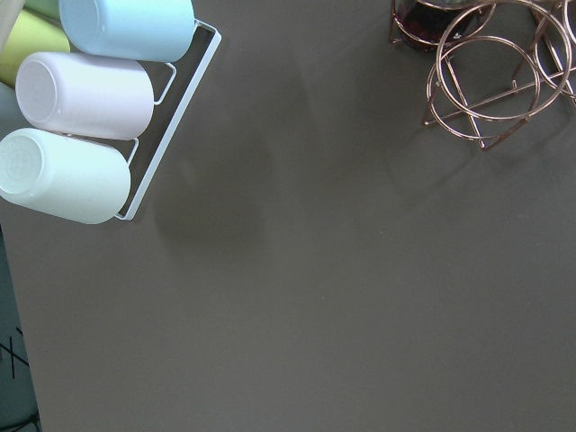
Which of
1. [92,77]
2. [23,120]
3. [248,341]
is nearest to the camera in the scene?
[92,77]

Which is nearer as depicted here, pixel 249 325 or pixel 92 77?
pixel 92 77

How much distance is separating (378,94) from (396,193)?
0.10 metres

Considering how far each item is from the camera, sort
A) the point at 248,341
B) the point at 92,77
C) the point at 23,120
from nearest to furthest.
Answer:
the point at 92,77
the point at 23,120
the point at 248,341

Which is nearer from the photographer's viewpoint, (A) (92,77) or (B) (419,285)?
(A) (92,77)

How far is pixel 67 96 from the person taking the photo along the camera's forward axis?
307mm

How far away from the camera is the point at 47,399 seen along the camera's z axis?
478mm

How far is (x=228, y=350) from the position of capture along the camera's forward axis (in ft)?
1.44

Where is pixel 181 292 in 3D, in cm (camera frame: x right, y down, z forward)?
(-11.5, 7.9, 45.1)

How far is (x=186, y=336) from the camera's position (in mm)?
447

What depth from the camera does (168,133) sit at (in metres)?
0.46

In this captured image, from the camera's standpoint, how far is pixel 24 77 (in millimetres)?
312

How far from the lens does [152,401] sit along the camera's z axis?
1.482ft

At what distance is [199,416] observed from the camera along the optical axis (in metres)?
0.44

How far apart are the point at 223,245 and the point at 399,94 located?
23.5 centimetres

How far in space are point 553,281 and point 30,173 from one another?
442 mm

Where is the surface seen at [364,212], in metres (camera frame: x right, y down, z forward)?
(0.076, -0.005, 0.415)

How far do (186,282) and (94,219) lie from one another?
12.6 centimetres

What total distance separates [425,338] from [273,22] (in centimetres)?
35.6

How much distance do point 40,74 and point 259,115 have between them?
0.20m

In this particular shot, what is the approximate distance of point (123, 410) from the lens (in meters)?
0.46

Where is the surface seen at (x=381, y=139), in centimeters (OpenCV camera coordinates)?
(9.2, -7.8, 41.5)

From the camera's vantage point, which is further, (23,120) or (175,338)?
(175,338)
